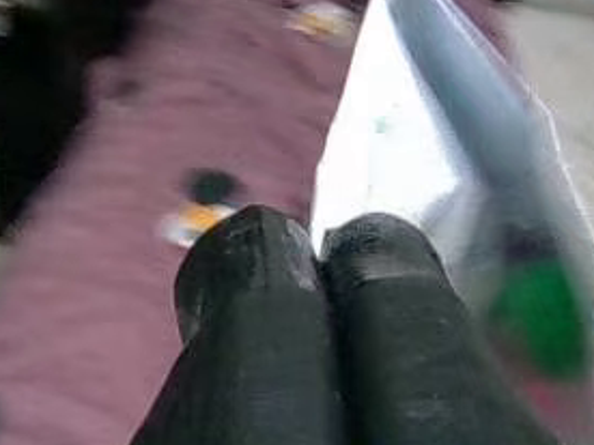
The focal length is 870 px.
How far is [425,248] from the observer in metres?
0.094

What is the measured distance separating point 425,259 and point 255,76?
0.843 metres

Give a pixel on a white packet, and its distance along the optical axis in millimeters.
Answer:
[474, 188], 135 millimeters

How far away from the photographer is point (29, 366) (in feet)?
1.801

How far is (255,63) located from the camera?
0.934 m

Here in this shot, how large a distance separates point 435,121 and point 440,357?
0.228 feet

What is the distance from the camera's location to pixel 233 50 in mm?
947

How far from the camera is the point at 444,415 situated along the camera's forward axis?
0.211 ft

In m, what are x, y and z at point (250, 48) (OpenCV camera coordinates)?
(-0.052, -0.190, 0.956)

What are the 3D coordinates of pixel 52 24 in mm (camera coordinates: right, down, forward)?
(-303, -244, 1066)

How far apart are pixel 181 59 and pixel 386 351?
884 millimetres

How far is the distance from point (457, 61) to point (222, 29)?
86.8 cm

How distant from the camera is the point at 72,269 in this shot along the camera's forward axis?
64.0cm

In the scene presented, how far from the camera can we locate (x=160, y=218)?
718 millimetres

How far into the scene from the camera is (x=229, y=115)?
2.812 ft
